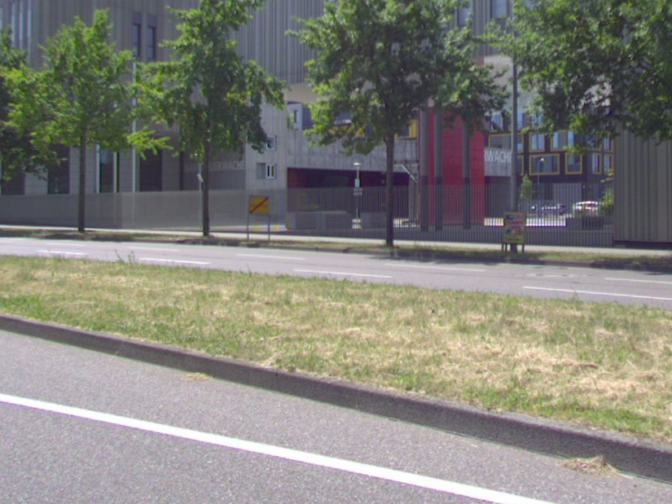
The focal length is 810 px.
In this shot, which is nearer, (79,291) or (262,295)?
(262,295)

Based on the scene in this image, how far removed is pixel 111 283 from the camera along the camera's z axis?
12.8 m

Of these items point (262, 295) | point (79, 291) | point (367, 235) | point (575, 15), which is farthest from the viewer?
point (367, 235)

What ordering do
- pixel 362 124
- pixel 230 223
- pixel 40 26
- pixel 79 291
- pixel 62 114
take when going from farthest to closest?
pixel 40 26 > pixel 230 223 > pixel 62 114 > pixel 362 124 > pixel 79 291

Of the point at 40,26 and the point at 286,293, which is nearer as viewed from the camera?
the point at 286,293

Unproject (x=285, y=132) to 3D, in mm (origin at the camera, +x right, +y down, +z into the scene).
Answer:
(-4479, -10666, 74277)

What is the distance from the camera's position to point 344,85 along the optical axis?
84.2 feet

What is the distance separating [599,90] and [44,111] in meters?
28.6

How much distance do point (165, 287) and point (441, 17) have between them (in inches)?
680

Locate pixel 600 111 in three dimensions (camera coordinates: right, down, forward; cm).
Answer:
(750, -385, 2218)

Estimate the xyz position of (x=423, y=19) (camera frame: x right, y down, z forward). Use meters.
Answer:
(2.93, -7.49, 26.35)

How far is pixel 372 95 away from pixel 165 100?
37.4 ft

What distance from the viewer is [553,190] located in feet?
95.8

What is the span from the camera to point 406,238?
113 ft

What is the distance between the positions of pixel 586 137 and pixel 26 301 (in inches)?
668

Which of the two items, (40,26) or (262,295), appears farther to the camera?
(40,26)

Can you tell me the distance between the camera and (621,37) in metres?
20.4

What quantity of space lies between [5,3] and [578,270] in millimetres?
55687

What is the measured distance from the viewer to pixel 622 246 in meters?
27.4

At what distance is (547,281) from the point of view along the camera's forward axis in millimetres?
15425

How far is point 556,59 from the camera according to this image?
19.9 metres

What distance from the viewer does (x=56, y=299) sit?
10884 mm

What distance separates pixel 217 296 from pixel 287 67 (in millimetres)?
30409
